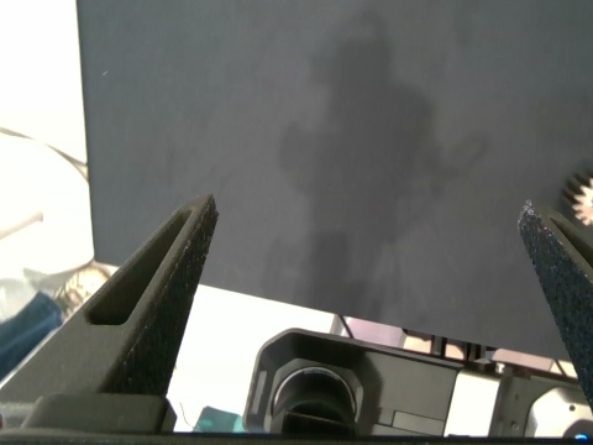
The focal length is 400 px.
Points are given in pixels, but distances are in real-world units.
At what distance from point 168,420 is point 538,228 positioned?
103 millimetres

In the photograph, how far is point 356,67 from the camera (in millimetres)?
303

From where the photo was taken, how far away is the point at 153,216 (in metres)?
0.387

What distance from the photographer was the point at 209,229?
121mm

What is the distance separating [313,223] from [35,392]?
0.302m

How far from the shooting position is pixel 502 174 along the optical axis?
0.315m

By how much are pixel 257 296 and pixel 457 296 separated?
0.195 m

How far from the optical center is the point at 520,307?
360 millimetres

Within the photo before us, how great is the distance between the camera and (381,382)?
45.1cm

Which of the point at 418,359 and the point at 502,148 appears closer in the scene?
the point at 502,148

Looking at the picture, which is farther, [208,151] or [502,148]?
[208,151]

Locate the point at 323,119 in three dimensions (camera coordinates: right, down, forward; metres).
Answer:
(0.022, -0.083, 0.323)

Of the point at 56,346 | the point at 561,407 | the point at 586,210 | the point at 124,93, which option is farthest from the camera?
the point at 561,407

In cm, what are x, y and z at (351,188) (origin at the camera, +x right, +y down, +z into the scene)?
(4.8, -2.9, 34.3)

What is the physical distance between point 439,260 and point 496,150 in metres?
0.108

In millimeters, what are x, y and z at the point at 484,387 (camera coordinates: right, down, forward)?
(220, 193, 447)

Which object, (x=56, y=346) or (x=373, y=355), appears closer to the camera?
(x=56, y=346)

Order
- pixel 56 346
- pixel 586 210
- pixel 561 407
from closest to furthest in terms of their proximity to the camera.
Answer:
1. pixel 56 346
2. pixel 586 210
3. pixel 561 407

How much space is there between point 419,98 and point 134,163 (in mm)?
250

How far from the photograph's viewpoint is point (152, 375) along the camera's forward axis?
0.278ft

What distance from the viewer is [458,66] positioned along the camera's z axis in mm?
289

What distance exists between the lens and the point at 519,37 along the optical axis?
0.275m

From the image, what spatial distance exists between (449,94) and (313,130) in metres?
0.110
